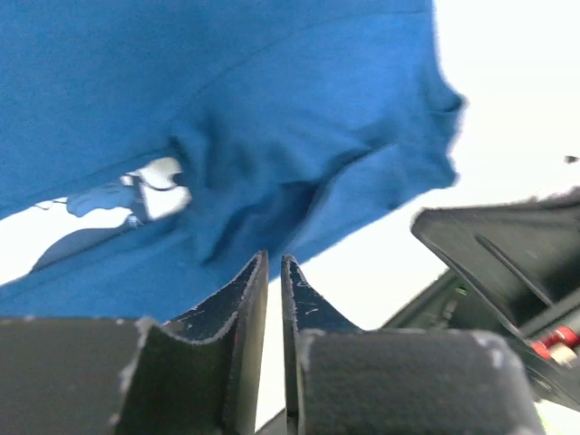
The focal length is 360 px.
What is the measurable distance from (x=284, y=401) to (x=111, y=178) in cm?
25.2

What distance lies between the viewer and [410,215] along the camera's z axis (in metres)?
0.333

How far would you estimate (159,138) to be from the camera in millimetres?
184

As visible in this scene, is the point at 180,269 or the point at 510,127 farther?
the point at 510,127

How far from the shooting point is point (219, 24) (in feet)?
0.605

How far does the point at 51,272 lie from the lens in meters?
0.180

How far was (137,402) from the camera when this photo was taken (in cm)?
3.8

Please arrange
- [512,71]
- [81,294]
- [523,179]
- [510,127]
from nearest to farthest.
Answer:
[81,294] → [512,71] → [510,127] → [523,179]

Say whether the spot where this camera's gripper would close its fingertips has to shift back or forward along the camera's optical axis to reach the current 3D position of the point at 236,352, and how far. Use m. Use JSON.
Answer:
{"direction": "back", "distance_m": 0.069}

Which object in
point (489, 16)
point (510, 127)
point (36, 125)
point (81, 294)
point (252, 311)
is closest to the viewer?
point (252, 311)

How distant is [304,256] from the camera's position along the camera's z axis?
0.875 ft

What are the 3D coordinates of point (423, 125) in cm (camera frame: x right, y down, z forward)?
(11.1, -7.8, 29.1)

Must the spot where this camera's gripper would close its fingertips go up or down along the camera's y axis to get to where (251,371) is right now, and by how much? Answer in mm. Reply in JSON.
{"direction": "down", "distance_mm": 30}

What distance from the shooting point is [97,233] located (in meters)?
0.188

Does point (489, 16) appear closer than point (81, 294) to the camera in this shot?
No

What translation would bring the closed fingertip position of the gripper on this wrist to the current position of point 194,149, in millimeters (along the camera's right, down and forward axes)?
(-44, -55, 37)

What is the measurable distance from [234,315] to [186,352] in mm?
40

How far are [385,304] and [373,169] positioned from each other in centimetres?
15.7

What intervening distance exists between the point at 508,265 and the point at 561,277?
0.076 ft

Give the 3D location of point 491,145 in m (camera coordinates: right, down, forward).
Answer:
(0.213, -0.078, 0.370)

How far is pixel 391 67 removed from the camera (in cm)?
26.1

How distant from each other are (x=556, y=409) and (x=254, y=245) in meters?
0.320

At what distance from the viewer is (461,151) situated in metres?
0.345

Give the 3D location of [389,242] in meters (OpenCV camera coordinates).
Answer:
(0.093, 0.021, 0.329)

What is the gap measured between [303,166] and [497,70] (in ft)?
0.780

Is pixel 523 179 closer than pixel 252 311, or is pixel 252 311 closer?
pixel 252 311

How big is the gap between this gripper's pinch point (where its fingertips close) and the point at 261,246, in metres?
0.092
